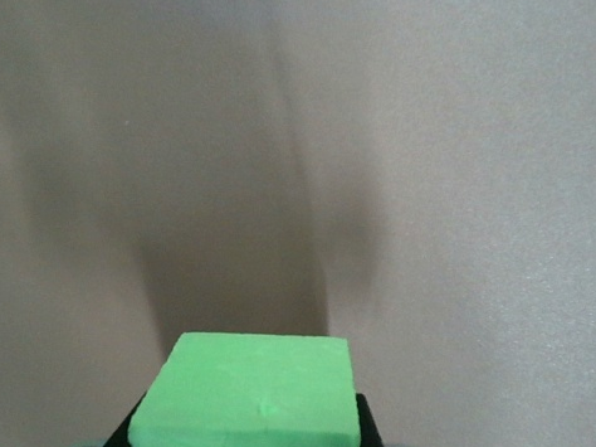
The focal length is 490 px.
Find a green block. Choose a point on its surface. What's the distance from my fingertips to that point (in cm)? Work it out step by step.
Where the fingertips would meet: pixel (255, 431), depth ≈ 16.4 cm
Green block: pixel (244, 436), depth ≈ 11.7 cm
Forward = object depth - fingertip depth = 11.7 - 16.4 = -4.7 cm
Right of the fingertips ≈ 0.0 cm
Down from the fingertips ≈ -1.7 cm
Total distance = √(forward² + right² + down²) = √((-4.7)² + 0.0² + (-1.7)²) = 5.0 cm
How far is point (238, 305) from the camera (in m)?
0.21
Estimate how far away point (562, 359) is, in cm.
18.6
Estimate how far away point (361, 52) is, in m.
0.17
